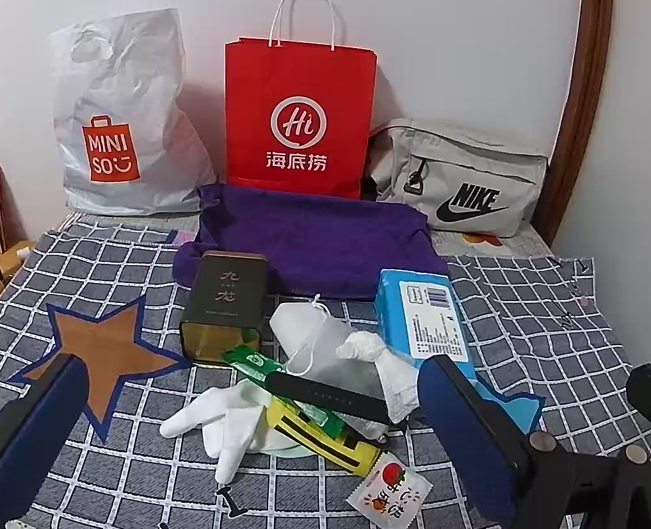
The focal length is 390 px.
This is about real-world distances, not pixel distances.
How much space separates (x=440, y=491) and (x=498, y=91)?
28.15 inches

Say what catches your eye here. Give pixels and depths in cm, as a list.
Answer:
- yellow-black packet (321, 433): 31.3 cm
- grey Nike bag (459, 179): 63.8 cm
- small strawberry sachet (388, 494): 30.0 cm
- knotted white cloth (379, 364): 34.0 cm
- white Miniso bag (123, 134): 46.9 cm
- purple fabric tray (312, 239): 60.1 cm

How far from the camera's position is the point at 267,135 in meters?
0.59

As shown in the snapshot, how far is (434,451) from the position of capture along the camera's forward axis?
34.5 centimetres

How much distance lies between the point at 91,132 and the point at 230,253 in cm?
28.5

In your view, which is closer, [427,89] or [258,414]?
[258,414]

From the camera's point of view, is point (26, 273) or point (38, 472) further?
point (26, 273)

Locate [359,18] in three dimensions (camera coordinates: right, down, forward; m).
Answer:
(0.077, -0.425, 0.594)

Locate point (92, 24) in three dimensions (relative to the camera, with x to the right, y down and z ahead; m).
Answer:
(-0.290, -0.316, 0.374)

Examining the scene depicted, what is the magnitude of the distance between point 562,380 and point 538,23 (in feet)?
2.19

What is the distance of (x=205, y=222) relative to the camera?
1.750 feet

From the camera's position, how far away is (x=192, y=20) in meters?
0.56

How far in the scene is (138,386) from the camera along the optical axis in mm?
350

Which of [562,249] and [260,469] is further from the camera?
[562,249]

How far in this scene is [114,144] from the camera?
1.562 ft

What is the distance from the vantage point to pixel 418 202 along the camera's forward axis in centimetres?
65.9

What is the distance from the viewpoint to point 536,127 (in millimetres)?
745

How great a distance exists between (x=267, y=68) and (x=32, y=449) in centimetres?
56.9
